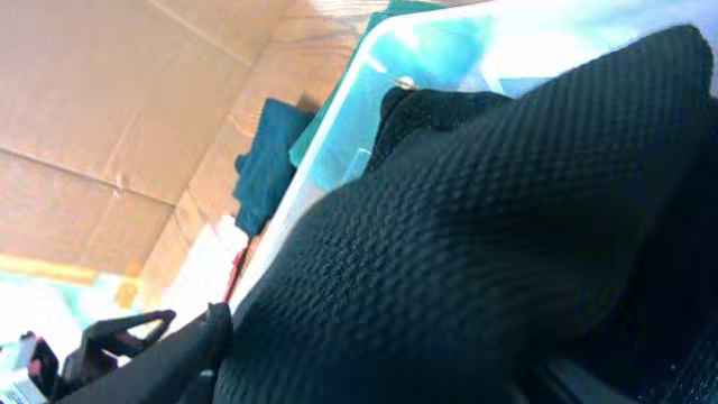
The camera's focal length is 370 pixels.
Is the black fabric at (482, 225) left or right of the gripper, and by how much?
Answer: Right 30 millimeters
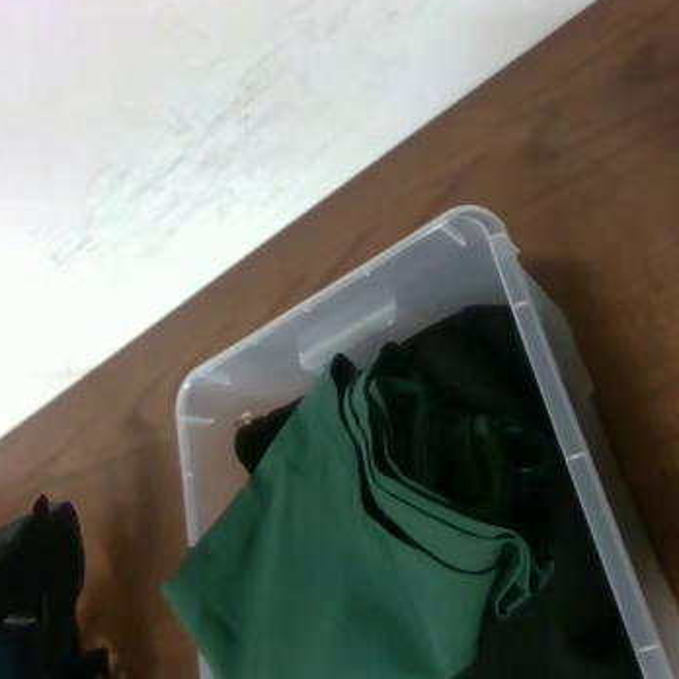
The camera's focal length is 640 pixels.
Is the green garment at (340, 560) left or right of the gripper, and by how much?
Answer: Left 30 millimeters
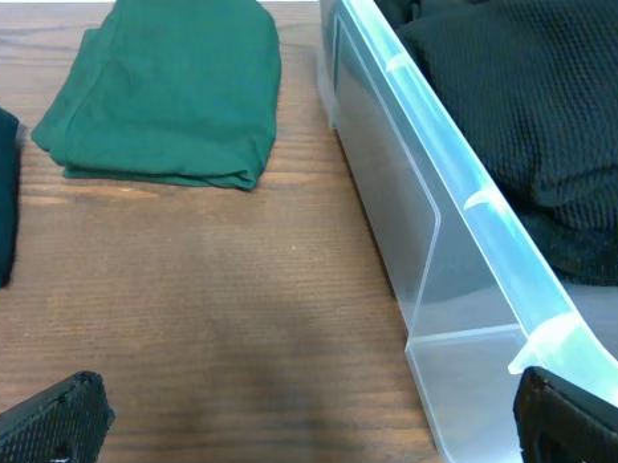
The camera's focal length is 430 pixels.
Is the green garment at (173, 86) left or right of the gripper, and by how much?
Answer: Left 101 millimeters
